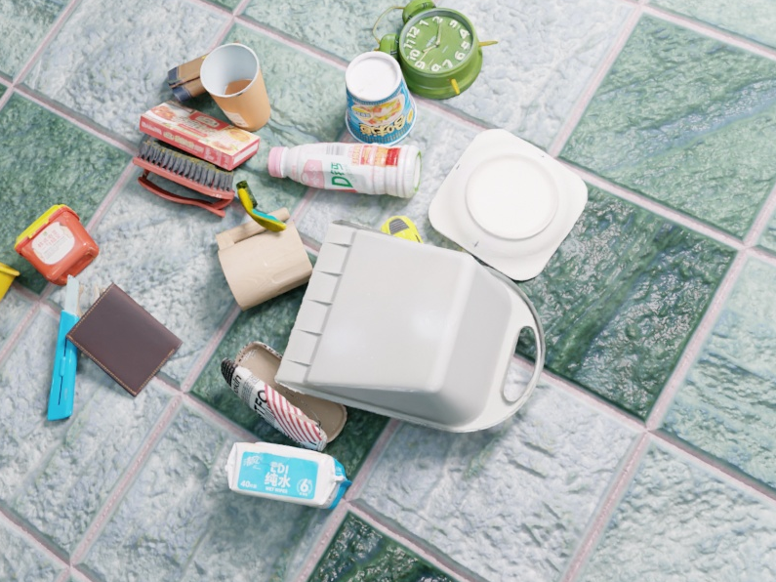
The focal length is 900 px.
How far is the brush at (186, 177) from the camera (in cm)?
121.9
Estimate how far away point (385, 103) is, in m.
1.11
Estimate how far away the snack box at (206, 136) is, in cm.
122.9
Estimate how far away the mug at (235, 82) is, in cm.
120.3
